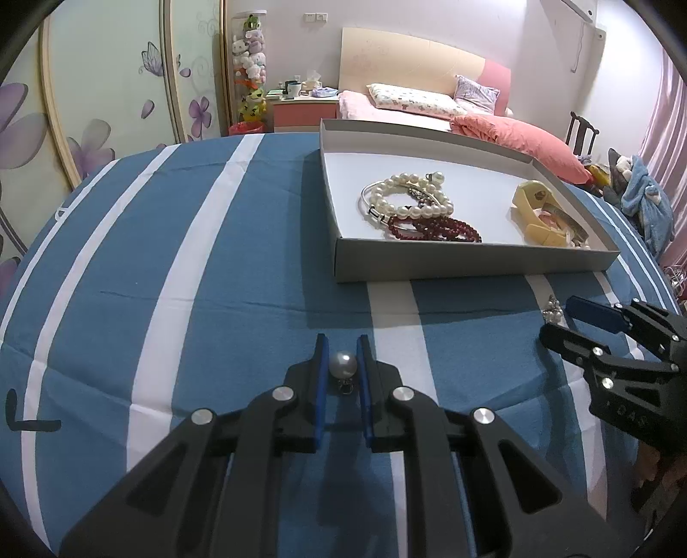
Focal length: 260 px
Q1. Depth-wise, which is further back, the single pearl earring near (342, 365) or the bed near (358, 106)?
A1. The bed is farther.

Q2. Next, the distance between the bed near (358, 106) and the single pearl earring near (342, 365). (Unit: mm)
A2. That's roughly 1670mm.

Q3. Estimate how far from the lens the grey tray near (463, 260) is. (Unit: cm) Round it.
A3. 15cm.

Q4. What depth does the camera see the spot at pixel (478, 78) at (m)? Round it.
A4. Roughly 1.44m from the viewpoint.

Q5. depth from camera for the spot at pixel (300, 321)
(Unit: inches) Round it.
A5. About 5in.

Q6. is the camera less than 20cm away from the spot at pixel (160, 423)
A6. yes

